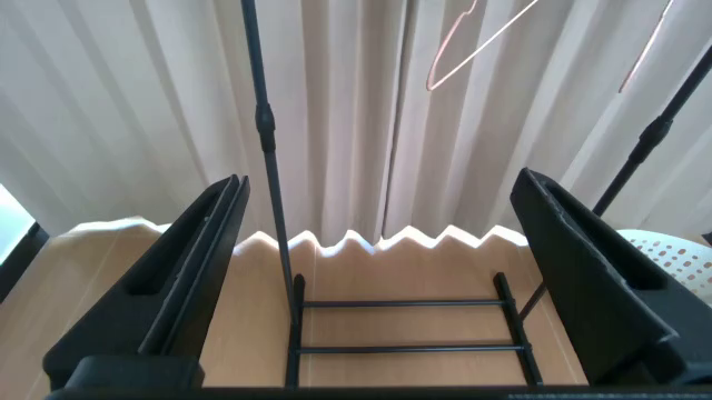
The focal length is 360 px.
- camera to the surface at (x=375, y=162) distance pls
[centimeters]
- ~117.6cm
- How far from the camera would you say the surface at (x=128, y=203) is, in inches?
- ~53.7in
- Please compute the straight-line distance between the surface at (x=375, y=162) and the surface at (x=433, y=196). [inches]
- ~11.2in
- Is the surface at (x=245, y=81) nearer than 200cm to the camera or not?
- yes
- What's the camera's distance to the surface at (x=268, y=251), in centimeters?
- ~147.7cm
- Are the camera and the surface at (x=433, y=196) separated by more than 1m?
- yes
